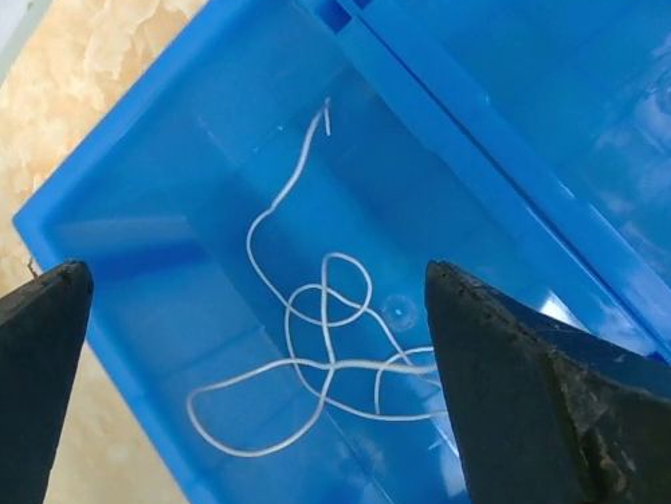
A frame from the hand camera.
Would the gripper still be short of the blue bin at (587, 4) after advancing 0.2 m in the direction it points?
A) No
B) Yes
A)
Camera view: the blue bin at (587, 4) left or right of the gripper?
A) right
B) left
A)
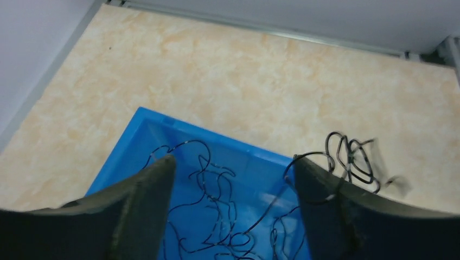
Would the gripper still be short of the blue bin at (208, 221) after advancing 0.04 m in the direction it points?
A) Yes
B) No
B)
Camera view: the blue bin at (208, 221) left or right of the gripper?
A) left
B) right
A)
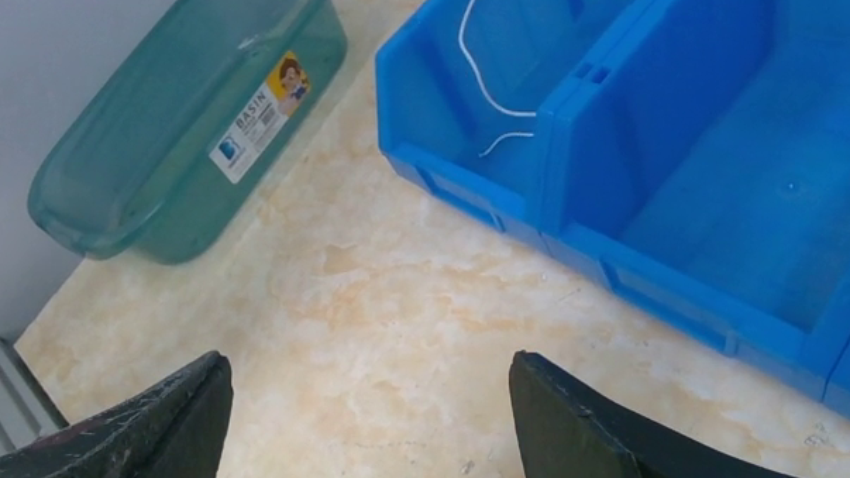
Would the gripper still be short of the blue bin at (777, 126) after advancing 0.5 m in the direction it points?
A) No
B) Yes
A)
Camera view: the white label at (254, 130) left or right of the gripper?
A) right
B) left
B)
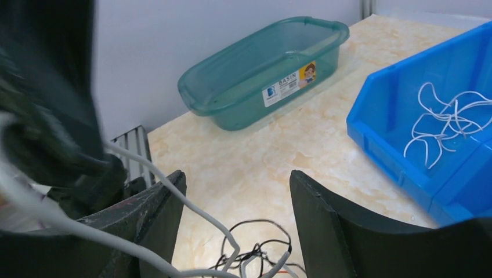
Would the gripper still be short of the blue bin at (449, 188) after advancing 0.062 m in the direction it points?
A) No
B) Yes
A)
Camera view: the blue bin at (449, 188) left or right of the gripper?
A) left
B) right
B)
